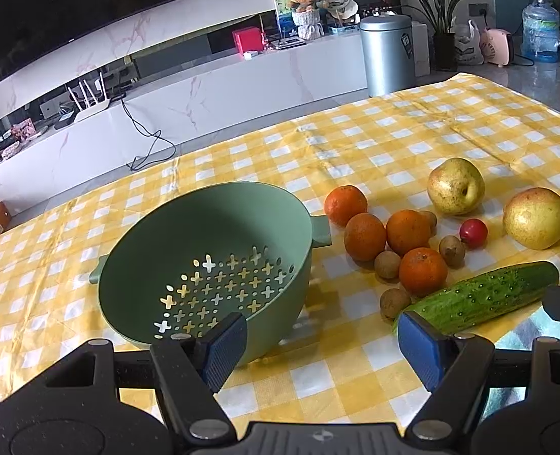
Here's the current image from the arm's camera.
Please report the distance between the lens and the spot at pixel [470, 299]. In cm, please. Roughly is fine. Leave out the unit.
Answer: 26
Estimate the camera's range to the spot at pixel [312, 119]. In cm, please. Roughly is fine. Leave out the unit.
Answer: 67
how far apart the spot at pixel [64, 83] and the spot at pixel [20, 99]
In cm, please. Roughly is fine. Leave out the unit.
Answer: 29
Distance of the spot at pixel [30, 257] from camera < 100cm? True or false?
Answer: true
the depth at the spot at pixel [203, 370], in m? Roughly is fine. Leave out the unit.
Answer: 0.10
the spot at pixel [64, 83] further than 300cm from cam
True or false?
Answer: false
